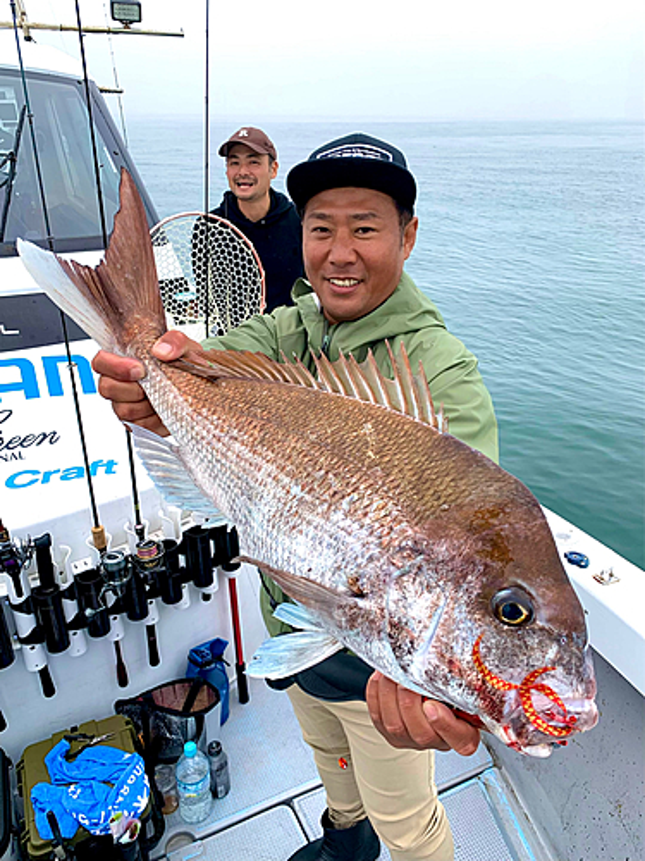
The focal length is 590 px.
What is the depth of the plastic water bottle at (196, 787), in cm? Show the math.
Edges: (189, 741), (197, 825)
Physical size ≈ 36.0 cm
Apparent size = √((197 − 189)² + (825 − 741)²) = 84 px
Depth = focal length × physical size ÷ apparent size = 590 × 36.0 ÷ 84 = 252.9 cm
